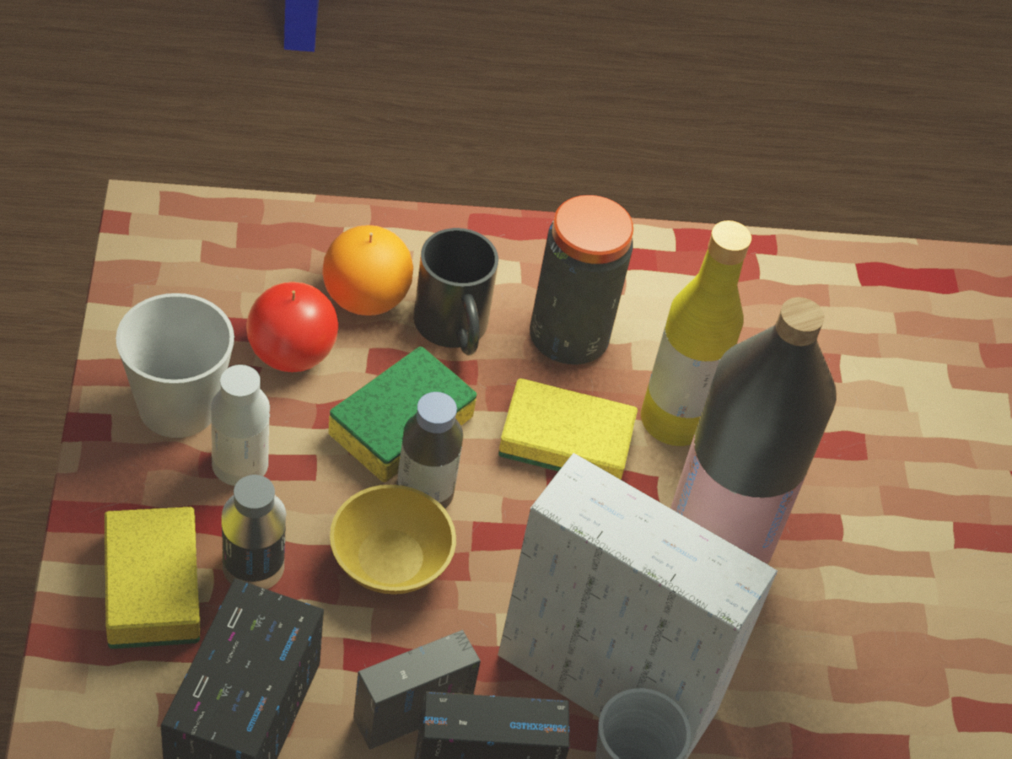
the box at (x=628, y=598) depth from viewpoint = 125 centimetres
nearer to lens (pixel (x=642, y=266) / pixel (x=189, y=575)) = pixel (x=189, y=575)
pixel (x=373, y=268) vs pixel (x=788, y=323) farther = pixel (x=373, y=268)
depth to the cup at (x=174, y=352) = 151 centimetres
